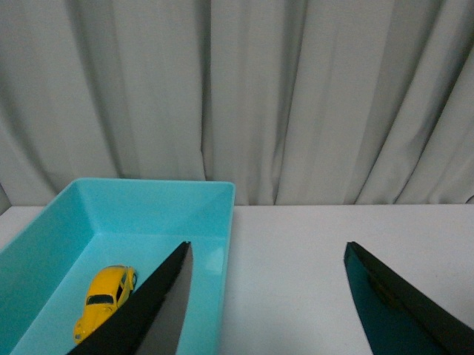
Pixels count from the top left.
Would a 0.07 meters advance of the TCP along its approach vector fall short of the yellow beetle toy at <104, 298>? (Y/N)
Y

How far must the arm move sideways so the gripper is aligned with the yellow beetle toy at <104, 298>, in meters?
left by 0.16

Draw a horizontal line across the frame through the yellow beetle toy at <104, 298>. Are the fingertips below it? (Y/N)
N

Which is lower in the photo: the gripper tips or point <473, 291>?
point <473, 291>

